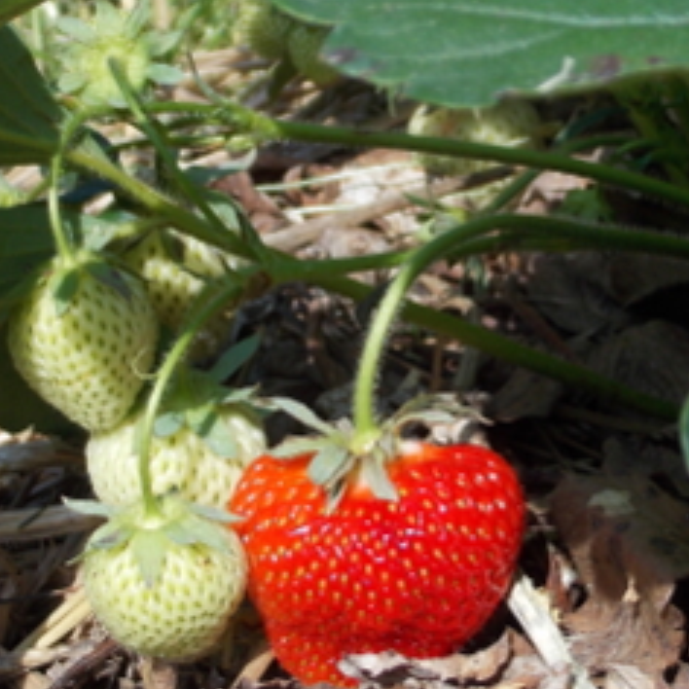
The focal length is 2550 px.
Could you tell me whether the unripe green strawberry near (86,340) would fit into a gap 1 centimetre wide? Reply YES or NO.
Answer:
NO
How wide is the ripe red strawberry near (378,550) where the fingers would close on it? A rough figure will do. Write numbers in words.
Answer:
four centimetres
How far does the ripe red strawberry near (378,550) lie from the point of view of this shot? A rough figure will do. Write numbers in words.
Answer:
thirty-five centimetres
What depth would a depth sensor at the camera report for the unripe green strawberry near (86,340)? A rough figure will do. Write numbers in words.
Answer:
thirty-five centimetres
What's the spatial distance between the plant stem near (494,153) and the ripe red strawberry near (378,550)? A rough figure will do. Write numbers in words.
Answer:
seven centimetres
